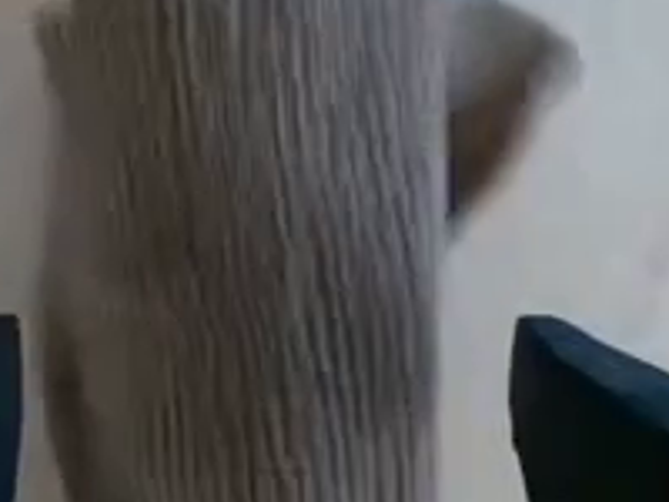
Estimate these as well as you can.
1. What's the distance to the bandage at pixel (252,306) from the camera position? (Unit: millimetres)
110 millimetres
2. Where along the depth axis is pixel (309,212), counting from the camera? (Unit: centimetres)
11.0 centimetres
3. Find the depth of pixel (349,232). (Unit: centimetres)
11.0 centimetres
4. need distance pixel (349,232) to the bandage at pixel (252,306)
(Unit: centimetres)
1.2 centimetres
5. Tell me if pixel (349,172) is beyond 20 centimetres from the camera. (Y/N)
N
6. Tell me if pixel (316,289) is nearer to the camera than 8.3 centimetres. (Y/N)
N
